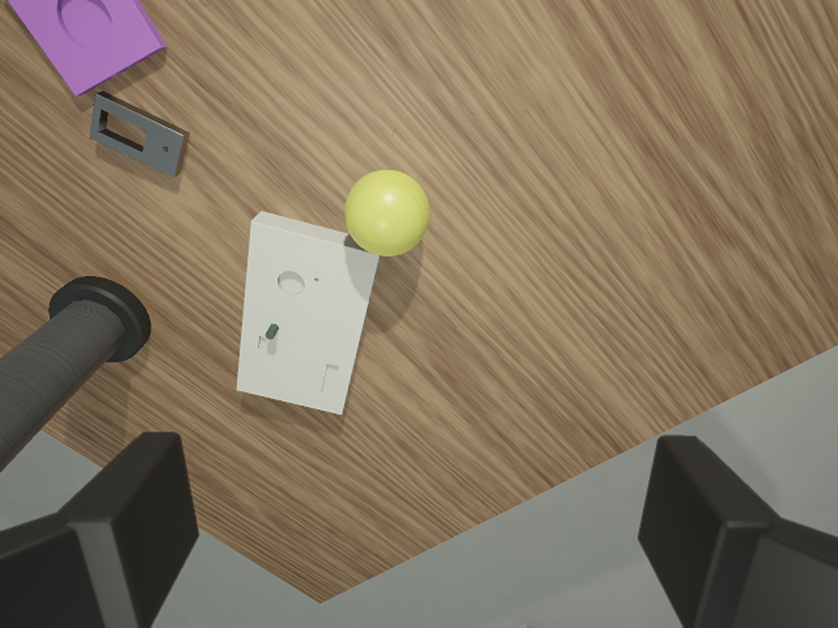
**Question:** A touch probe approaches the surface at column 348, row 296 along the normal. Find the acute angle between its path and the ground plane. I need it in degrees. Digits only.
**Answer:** 90

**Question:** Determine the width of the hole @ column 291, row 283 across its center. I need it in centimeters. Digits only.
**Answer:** 2.4

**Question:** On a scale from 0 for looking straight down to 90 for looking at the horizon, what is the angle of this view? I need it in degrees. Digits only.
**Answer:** 31

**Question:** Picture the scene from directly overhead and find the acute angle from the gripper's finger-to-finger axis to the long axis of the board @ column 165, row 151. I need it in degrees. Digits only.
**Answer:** 26

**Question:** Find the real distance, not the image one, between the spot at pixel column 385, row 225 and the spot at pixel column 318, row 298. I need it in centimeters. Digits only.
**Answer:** 11.8

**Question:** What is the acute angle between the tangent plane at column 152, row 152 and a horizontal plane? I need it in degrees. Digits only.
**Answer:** 0

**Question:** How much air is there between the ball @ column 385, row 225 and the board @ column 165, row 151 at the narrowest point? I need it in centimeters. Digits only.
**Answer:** 13.9

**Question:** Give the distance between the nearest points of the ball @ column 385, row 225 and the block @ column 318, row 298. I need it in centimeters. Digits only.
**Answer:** 0.8

